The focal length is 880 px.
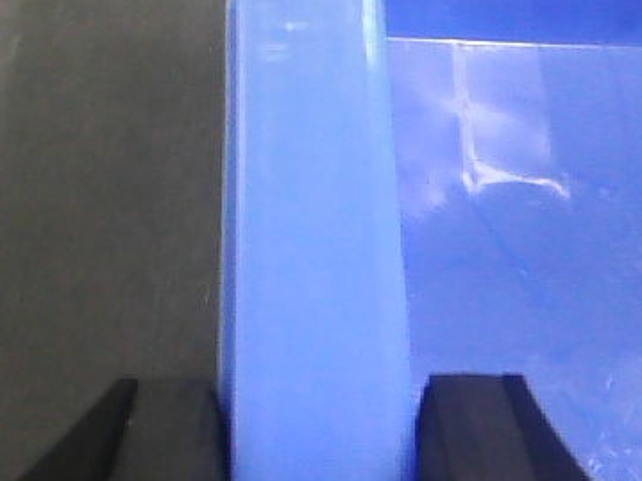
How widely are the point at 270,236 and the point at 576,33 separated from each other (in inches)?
10.12

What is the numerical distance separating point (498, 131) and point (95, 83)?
0.267 metres

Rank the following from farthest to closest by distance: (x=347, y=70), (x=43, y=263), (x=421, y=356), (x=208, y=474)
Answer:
(x=43, y=263), (x=421, y=356), (x=347, y=70), (x=208, y=474)

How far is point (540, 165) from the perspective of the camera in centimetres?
31.7

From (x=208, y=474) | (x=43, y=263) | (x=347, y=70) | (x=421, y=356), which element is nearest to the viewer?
(x=208, y=474)

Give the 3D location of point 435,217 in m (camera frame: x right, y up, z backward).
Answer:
(0.040, 0.008, -0.309)

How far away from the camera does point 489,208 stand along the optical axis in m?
0.309

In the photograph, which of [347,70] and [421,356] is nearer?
[347,70]

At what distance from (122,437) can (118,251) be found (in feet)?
1.207

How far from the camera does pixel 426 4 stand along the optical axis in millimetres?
320

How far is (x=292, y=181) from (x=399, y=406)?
3.1 cm

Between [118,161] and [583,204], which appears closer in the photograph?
[583,204]

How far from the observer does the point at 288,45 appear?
12.2 centimetres

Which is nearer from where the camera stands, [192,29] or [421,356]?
[421,356]

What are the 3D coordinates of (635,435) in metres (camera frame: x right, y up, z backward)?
(0.099, -0.061, -0.287)

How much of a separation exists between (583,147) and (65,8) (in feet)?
1.101

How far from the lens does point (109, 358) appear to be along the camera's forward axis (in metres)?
0.425

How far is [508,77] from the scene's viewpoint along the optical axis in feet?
1.081

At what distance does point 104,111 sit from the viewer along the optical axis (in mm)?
490

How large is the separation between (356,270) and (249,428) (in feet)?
0.076

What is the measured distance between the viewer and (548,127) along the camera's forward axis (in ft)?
1.062

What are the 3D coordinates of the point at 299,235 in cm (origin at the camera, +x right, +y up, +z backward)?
(-0.3, 0.1, -11.1)

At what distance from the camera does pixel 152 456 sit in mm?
91
